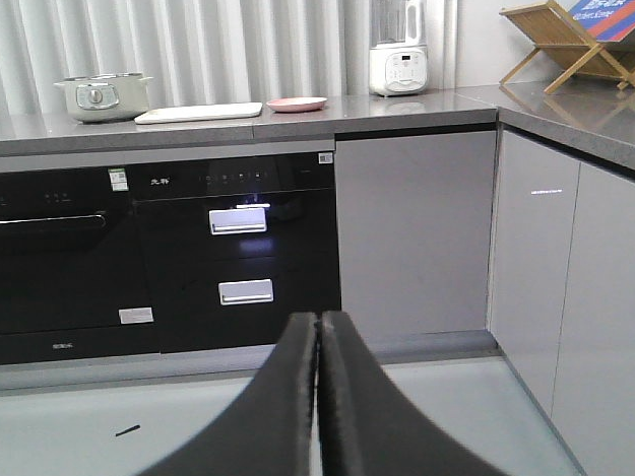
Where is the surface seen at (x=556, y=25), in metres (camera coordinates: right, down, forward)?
(0.720, -0.642, 1.519)

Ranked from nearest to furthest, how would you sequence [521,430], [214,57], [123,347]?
[521,430], [123,347], [214,57]

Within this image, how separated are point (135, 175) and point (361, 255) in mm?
690

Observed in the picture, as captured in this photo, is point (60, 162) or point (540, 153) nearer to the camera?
point (540, 153)

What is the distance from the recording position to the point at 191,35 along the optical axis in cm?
188.9

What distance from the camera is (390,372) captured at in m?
1.626

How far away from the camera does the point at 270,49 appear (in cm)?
187.5

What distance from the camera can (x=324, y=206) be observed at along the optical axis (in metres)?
1.475

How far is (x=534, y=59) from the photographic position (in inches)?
75.31

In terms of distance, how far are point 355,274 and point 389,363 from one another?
0.351m

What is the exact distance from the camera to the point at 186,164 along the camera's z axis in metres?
1.412

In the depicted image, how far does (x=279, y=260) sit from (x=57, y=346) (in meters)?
0.753

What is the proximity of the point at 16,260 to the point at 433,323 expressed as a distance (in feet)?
4.167

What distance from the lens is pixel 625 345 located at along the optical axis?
90.7cm

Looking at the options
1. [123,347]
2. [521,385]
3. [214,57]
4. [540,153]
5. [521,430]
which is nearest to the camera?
[540,153]

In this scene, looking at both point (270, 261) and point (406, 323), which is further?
point (406, 323)

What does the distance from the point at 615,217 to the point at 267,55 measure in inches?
54.46

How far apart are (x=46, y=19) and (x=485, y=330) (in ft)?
6.325

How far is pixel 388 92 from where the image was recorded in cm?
177.1

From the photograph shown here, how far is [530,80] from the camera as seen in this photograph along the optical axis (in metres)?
1.939

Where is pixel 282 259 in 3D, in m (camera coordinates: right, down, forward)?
(-0.104, 0.065, 1.533)

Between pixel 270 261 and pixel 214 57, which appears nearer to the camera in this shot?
pixel 270 261

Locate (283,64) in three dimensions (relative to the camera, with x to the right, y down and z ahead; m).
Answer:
(-0.129, -0.669, 1.935)
